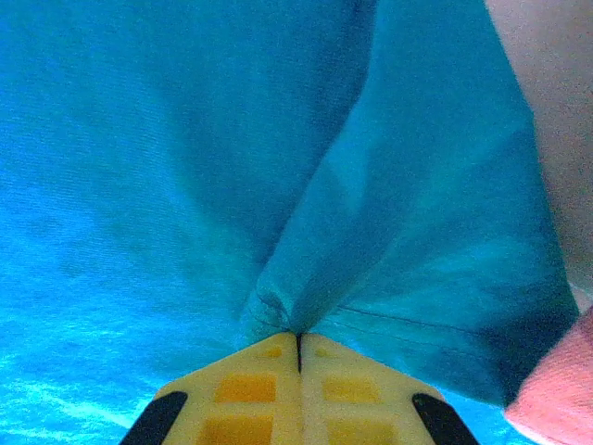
Q: distance between the spot at pixel <242, 60> and the spot at pixel <409, 208>? Give it in m. Number only.
=> 0.04
Check which of the spot at pixel <478, 281> and the spot at pixel <242, 60> is farther from the camera.
=> spot at pixel <478, 281>
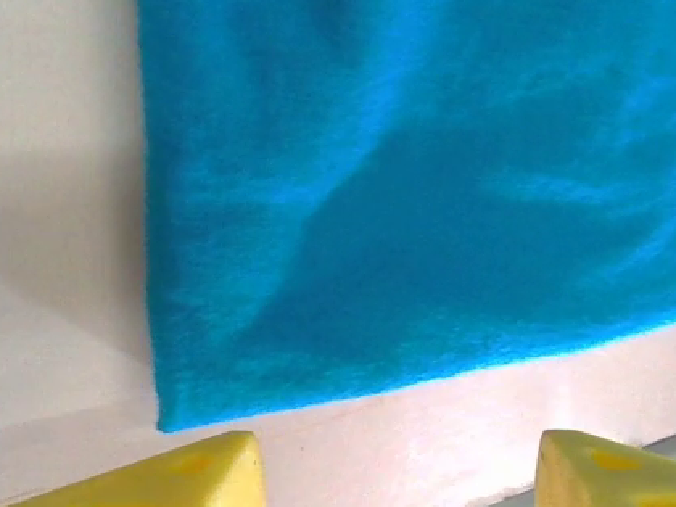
Q: distance between the spot at pixel <417, 222> and the spot at pixel <560, 261>? Give it in m. Number only.
=> 0.04
Check which of the spot at pixel <417, 222> and the spot at pixel <42, 216> is farther from the camera.
=> spot at pixel <417, 222>
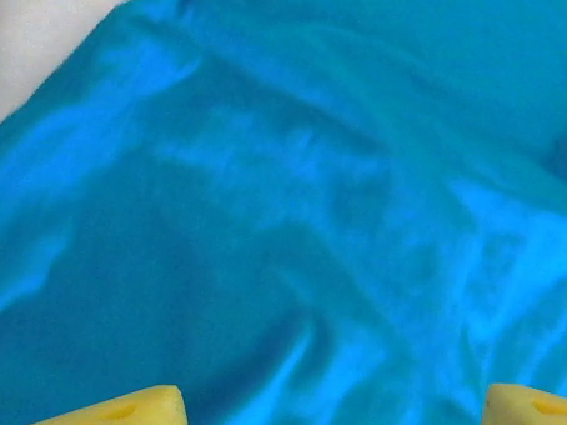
Q: distance between the spot at pixel <498, 361> and the spot at pixel <340, 210>? Give it in m. Number only.
=> 0.11
Check which of the spot at pixel <128, 179> and the spot at pixel <340, 210> is farther from the camera.
=> spot at pixel <340, 210>
